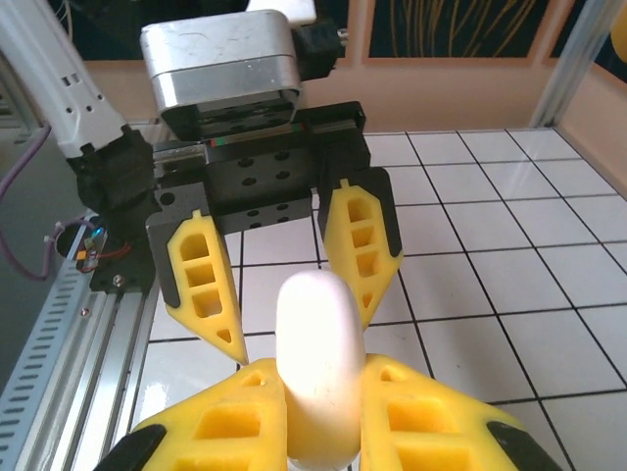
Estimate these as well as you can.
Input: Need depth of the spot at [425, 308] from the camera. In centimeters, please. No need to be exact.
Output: 46 centimeters.
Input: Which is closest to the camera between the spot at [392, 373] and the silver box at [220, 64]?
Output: The spot at [392, 373].
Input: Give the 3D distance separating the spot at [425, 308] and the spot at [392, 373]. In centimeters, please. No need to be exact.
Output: 40 centimeters.
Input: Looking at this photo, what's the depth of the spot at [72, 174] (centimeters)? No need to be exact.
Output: 63 centimeters.
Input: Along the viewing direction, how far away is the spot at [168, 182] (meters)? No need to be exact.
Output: 0.16 meters.
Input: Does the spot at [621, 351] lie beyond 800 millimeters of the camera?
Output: No.
